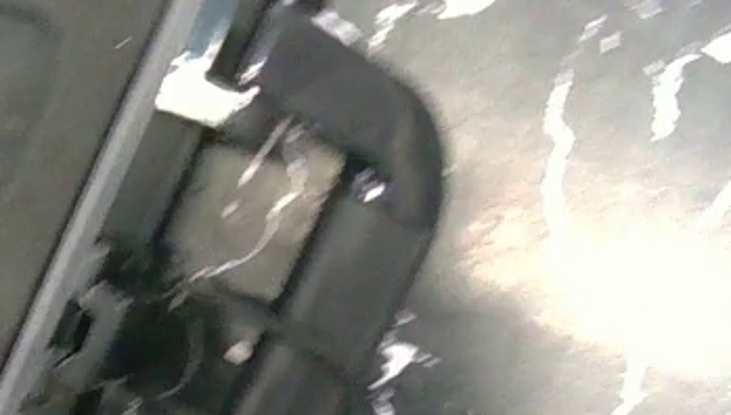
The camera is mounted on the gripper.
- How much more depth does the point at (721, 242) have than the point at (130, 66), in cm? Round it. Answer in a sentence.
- The camera's distance to the point at (721, 242) is greater than its distance to the point at (130, 66) by 5 cm.
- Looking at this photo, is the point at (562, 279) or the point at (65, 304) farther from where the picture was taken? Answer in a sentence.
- For the point at (562, 279) versus the point at (65, 304), the deeper object is the point at (562, 279).
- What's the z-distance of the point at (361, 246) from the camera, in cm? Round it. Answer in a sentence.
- From the viewpoint of this photo, the point at (361, 246) is 19 cm away.
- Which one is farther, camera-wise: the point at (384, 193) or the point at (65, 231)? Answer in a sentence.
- Between the point at (384, 193) and the point at (65, 231), the more distant from the lens is the point at (384, 193).
